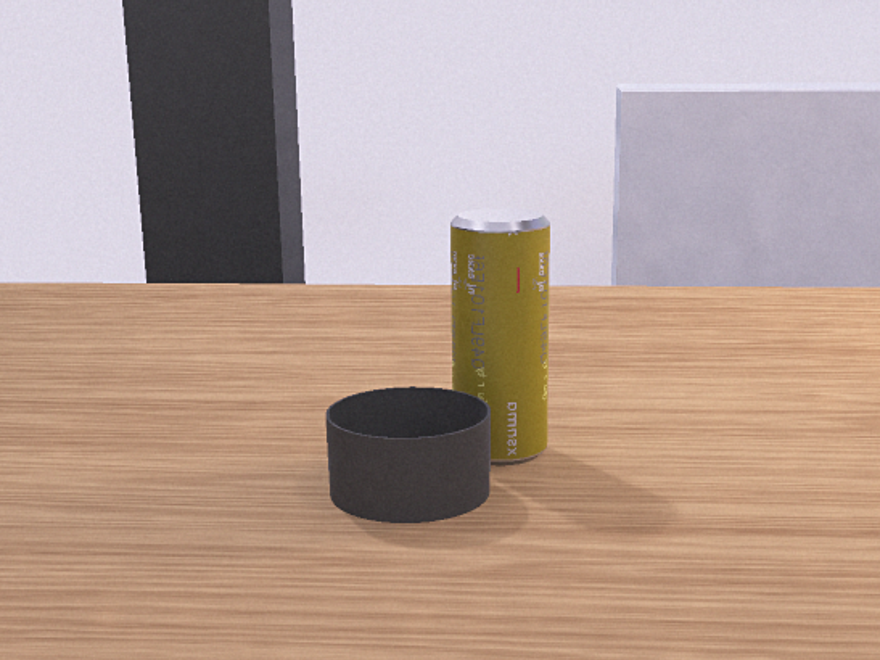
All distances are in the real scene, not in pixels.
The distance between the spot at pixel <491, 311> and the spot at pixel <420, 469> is 10.1 cm.
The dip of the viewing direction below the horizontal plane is 15°.
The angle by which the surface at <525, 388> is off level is 90°.
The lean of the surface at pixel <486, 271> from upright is 0°.
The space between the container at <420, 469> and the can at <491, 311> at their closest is 0.7 cm.
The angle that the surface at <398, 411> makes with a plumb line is 0°.
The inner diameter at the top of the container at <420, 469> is 8.1 cm.
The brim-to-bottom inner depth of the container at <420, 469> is 3.5 cm.
